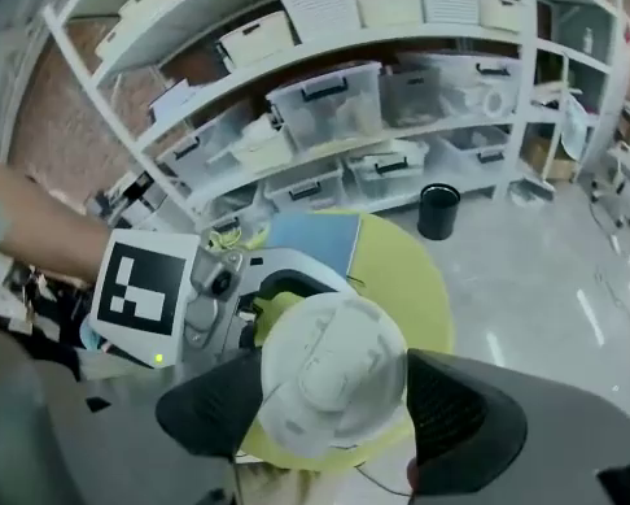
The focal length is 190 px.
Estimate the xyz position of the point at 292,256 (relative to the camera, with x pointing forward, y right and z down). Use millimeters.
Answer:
(167, -19, 3)

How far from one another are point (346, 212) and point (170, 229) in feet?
4.967

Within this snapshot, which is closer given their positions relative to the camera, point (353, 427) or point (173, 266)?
point (353, 427)

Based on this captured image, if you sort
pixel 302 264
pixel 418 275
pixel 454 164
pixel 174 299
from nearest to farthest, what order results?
pixel 174 299, pixel 302 264, pixel 418 275, pixel 454 164

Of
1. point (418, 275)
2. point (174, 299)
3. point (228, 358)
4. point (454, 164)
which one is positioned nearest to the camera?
point (228, 358)

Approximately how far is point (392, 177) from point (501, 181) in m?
0.796

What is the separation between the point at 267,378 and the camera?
8.5cm

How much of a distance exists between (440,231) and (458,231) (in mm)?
171

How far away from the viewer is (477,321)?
2.430 feet

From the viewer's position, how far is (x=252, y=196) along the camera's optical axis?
1165 millimetres

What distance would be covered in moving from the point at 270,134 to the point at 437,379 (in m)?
0.942

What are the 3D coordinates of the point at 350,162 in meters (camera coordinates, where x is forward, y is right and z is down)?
(0.948, 0.177, -0.462)

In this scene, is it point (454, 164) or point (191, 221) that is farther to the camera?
point (191, 221)

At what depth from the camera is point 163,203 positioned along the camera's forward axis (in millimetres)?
1310

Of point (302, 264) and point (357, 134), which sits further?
point (357, 134)

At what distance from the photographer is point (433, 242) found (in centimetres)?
104.2

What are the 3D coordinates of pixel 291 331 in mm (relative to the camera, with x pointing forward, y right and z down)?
(92, -12, 39)

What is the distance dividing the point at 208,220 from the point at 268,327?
107.1 cm

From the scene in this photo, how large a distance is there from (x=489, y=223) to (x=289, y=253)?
1.392 m

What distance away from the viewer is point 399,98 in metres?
0.625

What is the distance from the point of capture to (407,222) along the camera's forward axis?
1.157 meters

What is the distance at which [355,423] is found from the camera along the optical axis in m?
0.075

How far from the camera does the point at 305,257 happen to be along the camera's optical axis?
170 mm
